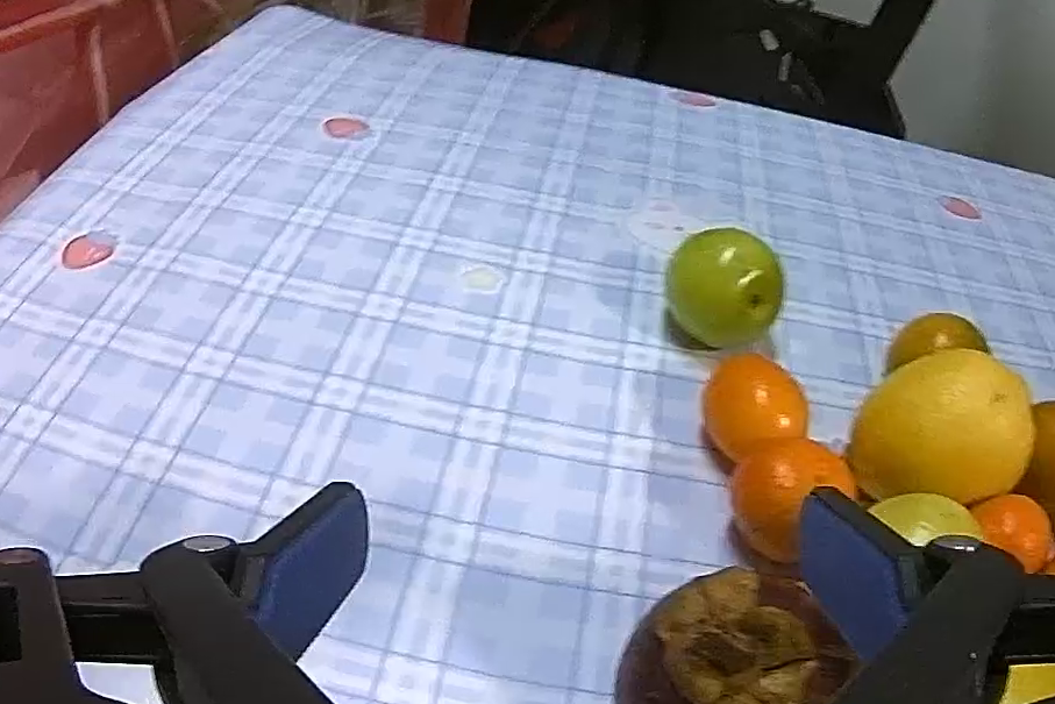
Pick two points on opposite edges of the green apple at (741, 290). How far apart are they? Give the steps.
True size ≈ 4.7 cm
Edge pixels: (663, 290), (785, 290)
Size in pixels = 785 - 663 = 122 px
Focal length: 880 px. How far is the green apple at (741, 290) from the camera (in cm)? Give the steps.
Depth = focal length * true size / size in pixels = 880 * 4.7 / 122 = 33.9 cm
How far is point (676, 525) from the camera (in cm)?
27.4
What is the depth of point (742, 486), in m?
0.257
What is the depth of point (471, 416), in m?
0.301
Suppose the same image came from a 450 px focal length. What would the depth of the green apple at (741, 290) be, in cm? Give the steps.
Depth = focal length * true size / size in pixels = 450 * 4.7 / 122 = 17.3 cm
